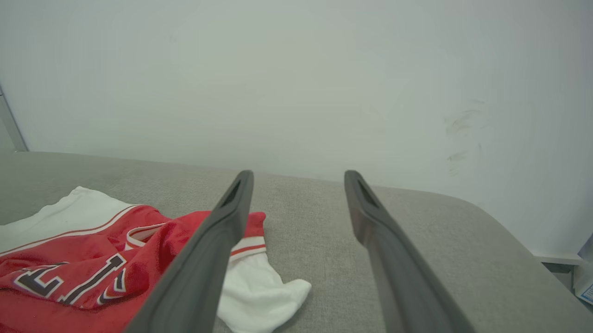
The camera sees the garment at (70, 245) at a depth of 8.7 inches.
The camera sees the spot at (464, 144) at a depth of 22.5 inches.
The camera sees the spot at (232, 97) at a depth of 23.1 inches.
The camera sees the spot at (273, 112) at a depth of 23.2 inches.
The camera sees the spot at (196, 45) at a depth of 21.5 inches.
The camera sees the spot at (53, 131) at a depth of 27.4 inches.
